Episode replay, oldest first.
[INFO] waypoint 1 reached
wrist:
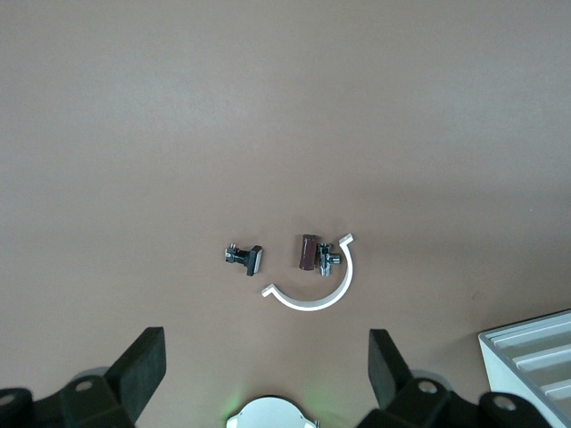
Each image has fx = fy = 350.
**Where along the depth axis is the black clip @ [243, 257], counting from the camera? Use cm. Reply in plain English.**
63.1 centimeters.

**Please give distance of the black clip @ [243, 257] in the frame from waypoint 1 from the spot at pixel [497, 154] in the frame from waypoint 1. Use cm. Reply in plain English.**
The distance is about 48.0 centimeters.

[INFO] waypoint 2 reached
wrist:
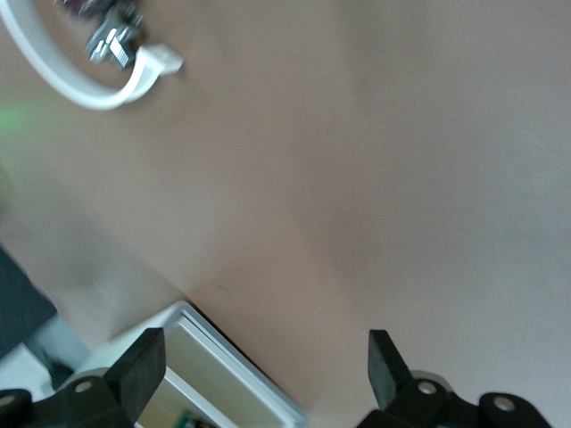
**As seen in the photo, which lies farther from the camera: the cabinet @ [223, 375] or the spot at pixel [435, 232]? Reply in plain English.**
Looks like the cabinet @ [223, 375].

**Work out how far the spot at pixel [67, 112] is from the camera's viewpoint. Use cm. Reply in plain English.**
I'd say 37.6 centimeters.

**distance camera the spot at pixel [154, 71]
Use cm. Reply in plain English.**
That's 28.3 centimeters.

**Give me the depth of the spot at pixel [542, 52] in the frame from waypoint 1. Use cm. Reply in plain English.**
I'd estimate 55.6 centimeters.

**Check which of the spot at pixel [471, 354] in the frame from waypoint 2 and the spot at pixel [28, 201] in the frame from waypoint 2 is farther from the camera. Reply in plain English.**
The spot at pixel [28, 201] in the frame from waypoint 2 lies farther out.

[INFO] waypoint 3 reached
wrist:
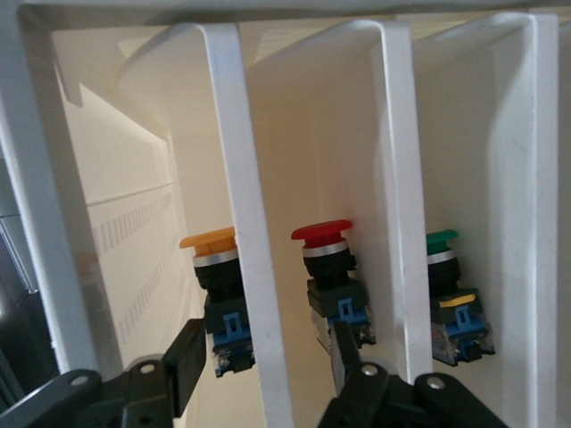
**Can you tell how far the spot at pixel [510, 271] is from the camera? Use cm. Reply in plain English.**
Its depth is about 17.7 centimeters.

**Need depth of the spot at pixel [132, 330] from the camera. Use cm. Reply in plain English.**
Around 17.9 centimeters.

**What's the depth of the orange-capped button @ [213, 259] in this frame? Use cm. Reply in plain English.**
Around 18.7 centimeters.

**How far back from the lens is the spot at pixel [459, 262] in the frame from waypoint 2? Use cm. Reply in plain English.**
28.9 centimeters from the camera.

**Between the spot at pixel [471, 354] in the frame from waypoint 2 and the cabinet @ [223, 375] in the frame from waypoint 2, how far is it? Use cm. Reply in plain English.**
33.6 centimeters or so.

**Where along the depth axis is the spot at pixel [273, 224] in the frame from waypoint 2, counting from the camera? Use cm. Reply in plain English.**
Maybe 34.8 centimeters.

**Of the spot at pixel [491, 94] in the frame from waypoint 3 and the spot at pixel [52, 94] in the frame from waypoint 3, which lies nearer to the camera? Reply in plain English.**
Looks like the spot at pixel [52, 94] in the frame from waypoint 3.

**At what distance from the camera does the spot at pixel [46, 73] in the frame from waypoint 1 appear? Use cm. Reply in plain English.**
Maybe 58.9 centimeters.

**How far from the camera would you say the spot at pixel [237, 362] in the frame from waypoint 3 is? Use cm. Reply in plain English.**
It's roughly 17.9 centimeters from the lens.

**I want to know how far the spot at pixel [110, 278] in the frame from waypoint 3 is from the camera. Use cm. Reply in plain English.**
That's 16.0 centimeters.

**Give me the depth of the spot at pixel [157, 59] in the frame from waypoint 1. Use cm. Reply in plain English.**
I'd say 57.7 centimeters.

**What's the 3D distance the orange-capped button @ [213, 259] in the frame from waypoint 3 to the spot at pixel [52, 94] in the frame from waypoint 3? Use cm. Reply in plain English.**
It comes to 10.3 centimeters.

